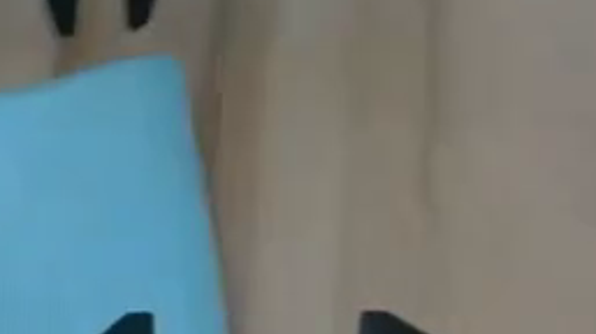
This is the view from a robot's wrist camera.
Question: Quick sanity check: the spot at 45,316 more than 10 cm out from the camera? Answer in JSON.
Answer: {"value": true}

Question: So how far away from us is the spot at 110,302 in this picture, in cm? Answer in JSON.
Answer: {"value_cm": 20.3}

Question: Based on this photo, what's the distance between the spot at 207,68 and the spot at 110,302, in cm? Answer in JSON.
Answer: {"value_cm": 8.2}

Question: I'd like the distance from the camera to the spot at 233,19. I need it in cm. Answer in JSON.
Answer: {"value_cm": 25.0}

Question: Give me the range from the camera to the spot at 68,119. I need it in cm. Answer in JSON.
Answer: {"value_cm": 22.9}

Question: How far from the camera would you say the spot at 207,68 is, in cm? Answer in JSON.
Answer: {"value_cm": 24.1}

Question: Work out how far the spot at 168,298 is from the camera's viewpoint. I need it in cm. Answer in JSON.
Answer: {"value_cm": 20.4}

